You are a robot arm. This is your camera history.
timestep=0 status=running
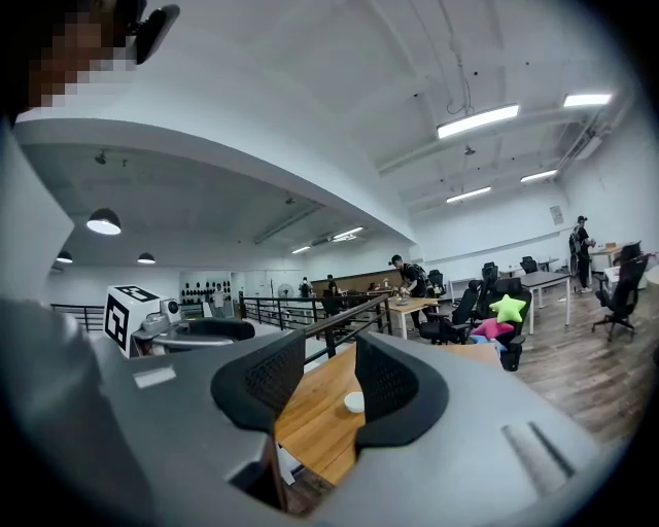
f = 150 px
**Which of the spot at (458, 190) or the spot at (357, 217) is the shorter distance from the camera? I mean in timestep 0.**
spot at (357, 217)

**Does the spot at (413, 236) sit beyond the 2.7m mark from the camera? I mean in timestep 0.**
Yes.

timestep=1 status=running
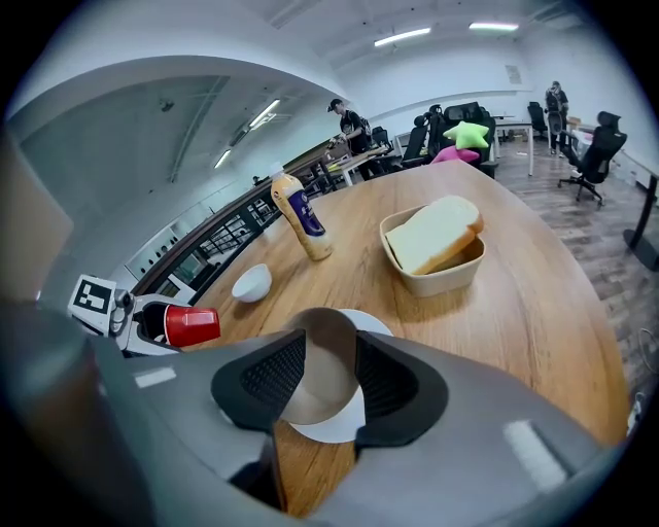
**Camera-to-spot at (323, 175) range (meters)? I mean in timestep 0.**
1.48

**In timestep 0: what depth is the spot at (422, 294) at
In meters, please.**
2.61

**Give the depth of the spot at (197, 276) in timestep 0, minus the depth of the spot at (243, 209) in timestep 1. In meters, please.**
3.96

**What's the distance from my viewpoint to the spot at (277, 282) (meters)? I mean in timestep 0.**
6.06

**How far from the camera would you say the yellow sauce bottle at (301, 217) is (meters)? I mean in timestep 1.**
0.30

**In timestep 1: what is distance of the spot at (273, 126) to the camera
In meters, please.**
4.18

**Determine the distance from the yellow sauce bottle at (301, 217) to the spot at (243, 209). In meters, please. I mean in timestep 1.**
0.74

